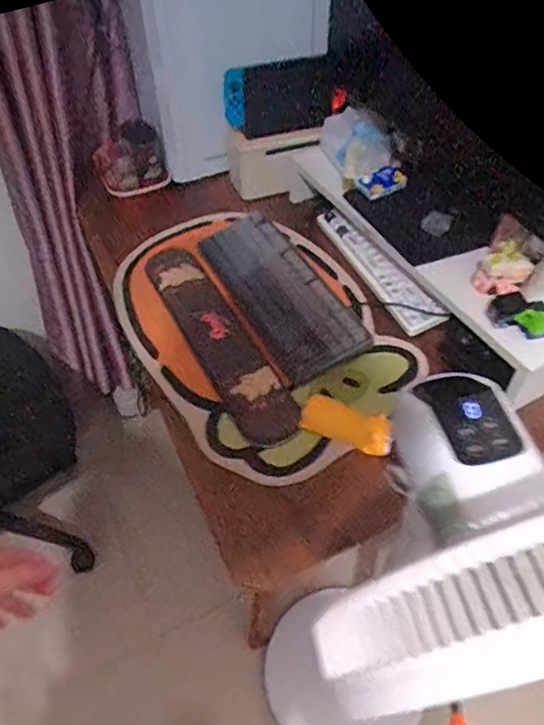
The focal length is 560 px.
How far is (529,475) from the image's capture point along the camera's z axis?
1.428 ft

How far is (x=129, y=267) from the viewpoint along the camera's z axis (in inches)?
38.30

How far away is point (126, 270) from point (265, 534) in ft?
1.670

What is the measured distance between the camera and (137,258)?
3.238 ft

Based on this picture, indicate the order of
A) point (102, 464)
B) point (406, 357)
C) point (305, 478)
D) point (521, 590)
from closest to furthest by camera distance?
point (521, 590)
point (305, 478)
point (406, 357)
point (102, 464)

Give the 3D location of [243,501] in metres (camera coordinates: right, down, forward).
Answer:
(-0.037, 0.179, 0.721)

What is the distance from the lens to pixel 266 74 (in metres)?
0.979

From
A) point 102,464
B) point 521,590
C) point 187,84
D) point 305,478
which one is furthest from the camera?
point 102,464

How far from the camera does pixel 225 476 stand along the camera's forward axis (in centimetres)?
70.3

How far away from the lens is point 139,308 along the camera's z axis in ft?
3.002

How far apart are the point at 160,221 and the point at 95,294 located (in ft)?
0.840

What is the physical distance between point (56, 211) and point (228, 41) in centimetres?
46.6

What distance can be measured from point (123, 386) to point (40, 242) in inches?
25.31

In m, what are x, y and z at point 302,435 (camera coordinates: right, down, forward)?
(0.042, 0.099, 0.752)

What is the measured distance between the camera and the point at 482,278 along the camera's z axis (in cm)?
79.1

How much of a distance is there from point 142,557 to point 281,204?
88.1 centimetres

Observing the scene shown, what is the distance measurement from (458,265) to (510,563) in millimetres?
615

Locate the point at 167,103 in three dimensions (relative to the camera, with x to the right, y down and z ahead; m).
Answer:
(-0.192, -0.474, 1.020)

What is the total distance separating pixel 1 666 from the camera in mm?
1240

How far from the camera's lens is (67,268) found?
1.141m

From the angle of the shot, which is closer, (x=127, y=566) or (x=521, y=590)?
(x=521, y=590)

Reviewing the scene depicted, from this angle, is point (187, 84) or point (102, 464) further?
point (102, 464)

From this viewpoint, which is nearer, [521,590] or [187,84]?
[521,590]
